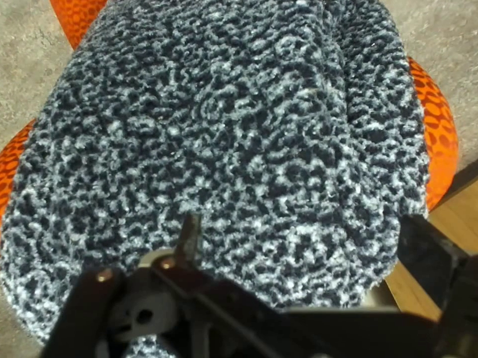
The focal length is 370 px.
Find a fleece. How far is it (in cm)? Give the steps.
Pixel: (231, 124)
Edges: (14, 179), (423, 131)
Size in the image = sqrt((423 - 14)**2 + (179 - 131)**2) = 412 px
Actual size ~ 29.4 cm
Depth = focal length * actual size / size in the image = 370 * 29.4 / 412 = 26.4 cm
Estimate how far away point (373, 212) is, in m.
0.233
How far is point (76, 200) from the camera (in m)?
0.250
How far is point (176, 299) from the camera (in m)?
0.103
